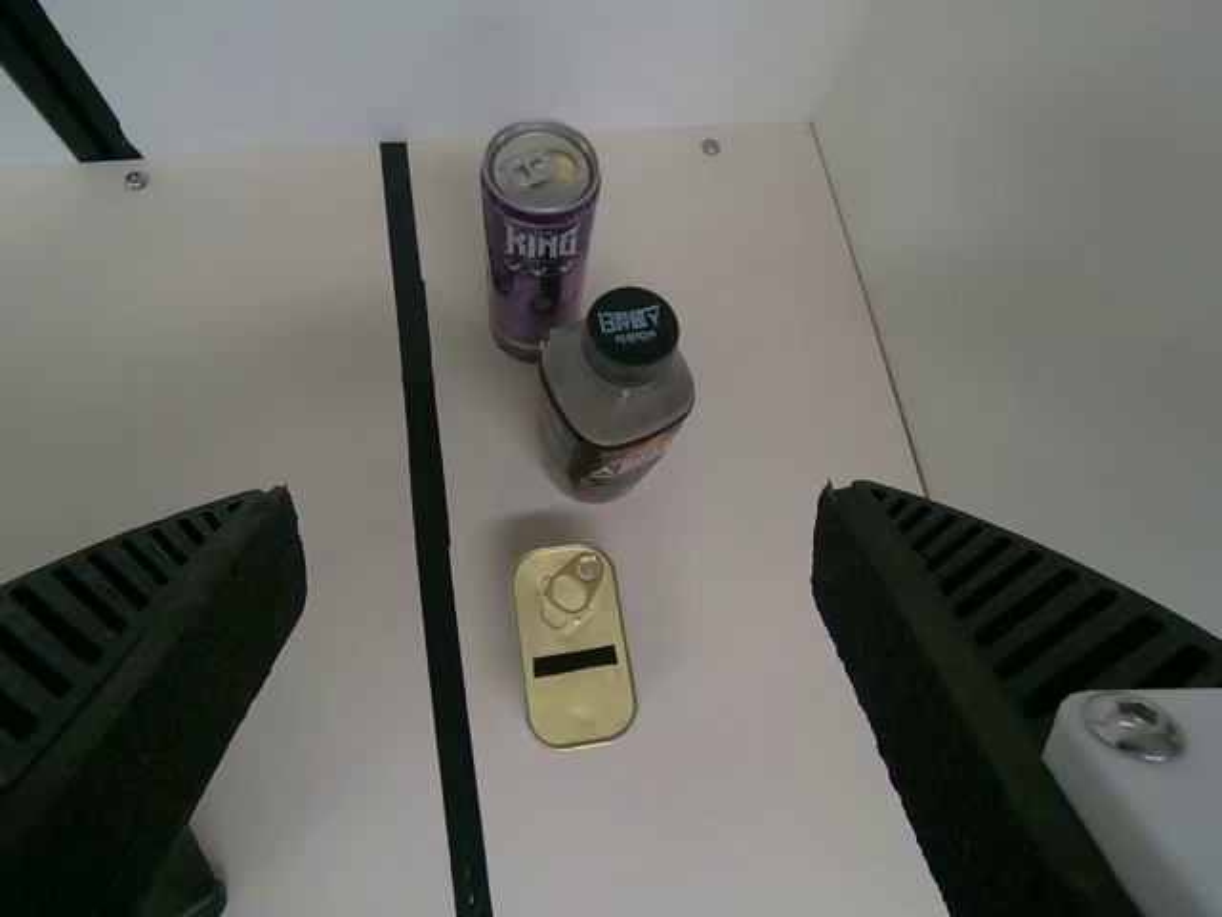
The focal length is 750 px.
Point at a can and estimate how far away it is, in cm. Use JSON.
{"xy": [541, 180], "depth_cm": 34.8}
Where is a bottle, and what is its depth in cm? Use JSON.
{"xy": [617, 400], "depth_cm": 33.1}
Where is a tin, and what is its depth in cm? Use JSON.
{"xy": [579, 688], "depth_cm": 37.6}
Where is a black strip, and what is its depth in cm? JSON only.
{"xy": [461, 793], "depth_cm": 39.5}
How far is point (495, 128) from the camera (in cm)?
53.1
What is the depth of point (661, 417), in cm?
34.5
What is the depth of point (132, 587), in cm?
8.4
